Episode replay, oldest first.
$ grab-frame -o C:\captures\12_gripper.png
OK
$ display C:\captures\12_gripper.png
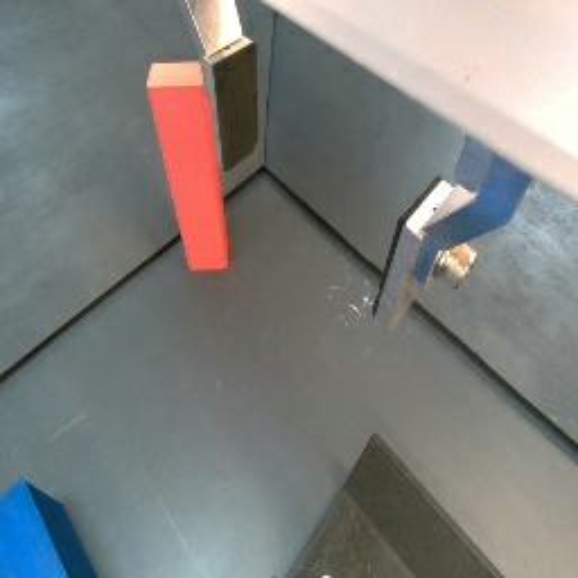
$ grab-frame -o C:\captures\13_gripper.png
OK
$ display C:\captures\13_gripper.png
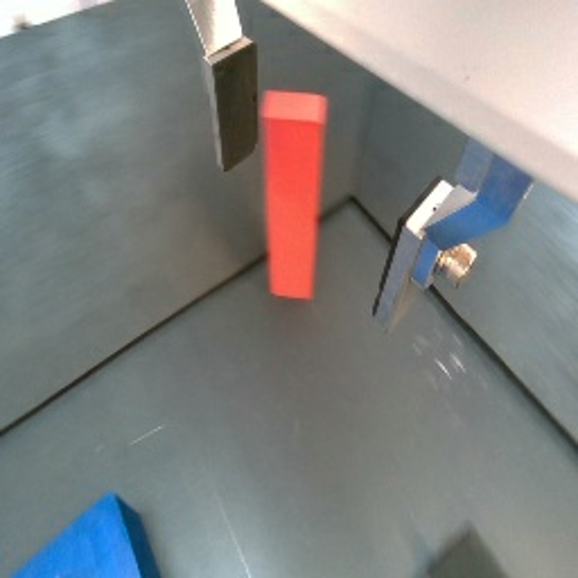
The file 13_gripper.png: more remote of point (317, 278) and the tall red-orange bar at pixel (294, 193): point (317, 278)
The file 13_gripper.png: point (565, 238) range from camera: 29.0 centimeters
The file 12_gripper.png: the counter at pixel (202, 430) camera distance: 28.8 centimeters
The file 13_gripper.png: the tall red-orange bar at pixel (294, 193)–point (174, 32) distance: 16.6 centimeters
